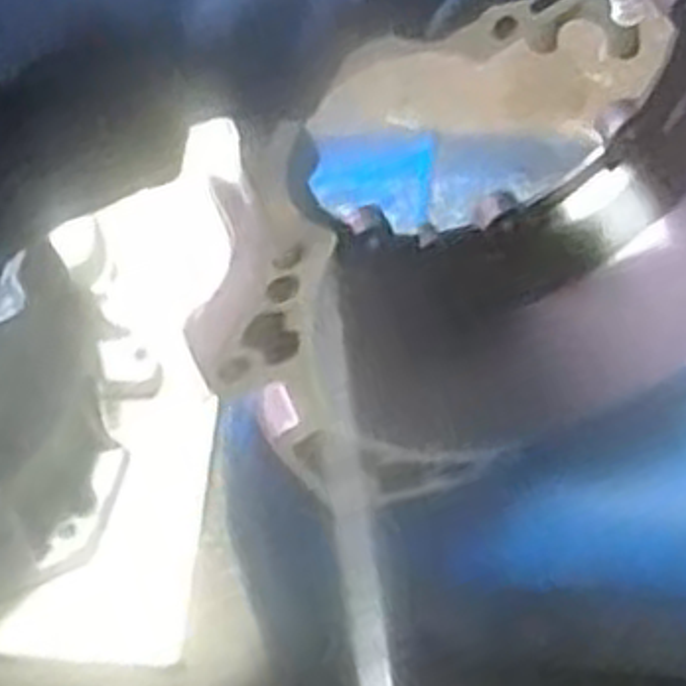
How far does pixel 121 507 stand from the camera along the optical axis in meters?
0.93

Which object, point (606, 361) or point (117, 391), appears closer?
point (606, 361)

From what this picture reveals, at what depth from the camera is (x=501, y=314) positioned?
73.4 cm

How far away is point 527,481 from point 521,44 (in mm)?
545

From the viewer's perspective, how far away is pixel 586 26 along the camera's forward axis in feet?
3.64

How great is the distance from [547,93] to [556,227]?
43.4 cm

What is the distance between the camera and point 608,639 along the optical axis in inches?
28.65

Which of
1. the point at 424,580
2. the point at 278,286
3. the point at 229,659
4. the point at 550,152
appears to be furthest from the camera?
the point at 229,659

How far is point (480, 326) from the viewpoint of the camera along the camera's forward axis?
0.73 metres

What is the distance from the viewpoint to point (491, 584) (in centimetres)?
69.4

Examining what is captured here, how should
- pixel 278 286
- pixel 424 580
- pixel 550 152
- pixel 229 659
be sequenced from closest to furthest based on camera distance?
pixel 278 286 → pixel 424 580 → pixel 550 152 → pixel 229 659

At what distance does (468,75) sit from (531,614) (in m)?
0.57

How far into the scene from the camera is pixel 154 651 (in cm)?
88.0

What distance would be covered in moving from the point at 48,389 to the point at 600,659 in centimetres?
37.6

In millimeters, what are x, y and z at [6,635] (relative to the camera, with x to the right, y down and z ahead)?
(-213, 185, 886)

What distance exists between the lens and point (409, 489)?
26.14 inches

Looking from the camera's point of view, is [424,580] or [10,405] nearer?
[424,580]

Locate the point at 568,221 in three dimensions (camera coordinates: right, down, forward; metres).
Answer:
(0.124, -0.066, 0.735)

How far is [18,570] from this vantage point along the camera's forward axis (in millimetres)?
886

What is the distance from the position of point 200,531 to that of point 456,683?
245mm

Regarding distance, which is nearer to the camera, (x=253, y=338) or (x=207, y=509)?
(x=253, y=338)

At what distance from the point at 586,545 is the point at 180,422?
0.35m

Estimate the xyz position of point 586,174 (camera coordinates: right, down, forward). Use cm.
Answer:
(13.2, -9.1, 72.6)
